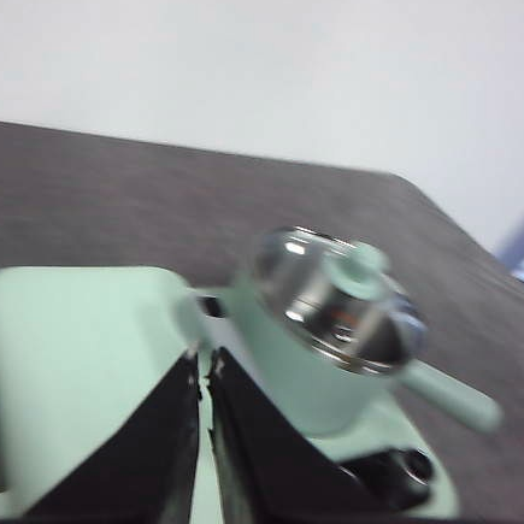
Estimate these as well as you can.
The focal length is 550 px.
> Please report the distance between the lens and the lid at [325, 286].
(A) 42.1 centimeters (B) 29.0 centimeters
A
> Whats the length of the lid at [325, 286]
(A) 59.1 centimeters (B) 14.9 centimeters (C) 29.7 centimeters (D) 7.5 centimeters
B
